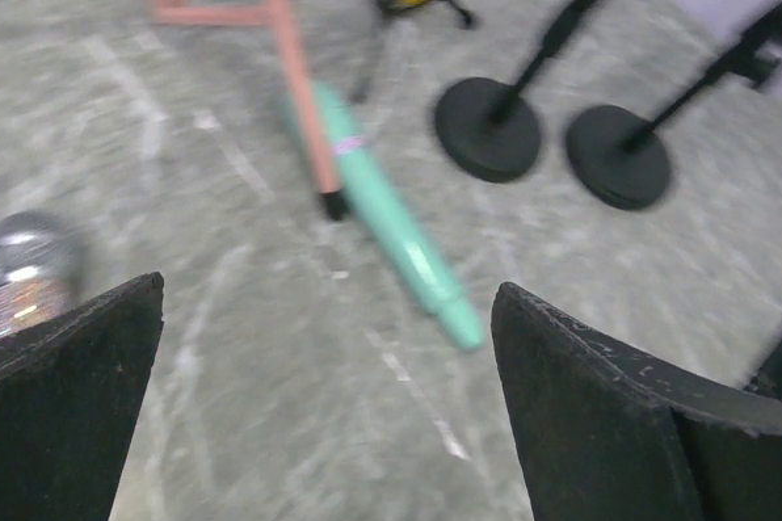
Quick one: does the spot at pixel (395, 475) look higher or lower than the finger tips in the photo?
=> lower
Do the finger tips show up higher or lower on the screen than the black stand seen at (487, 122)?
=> lower
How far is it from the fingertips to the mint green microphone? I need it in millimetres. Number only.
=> 267
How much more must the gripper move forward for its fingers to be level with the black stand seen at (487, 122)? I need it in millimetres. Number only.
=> 306
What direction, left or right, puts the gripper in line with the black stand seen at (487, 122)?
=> right
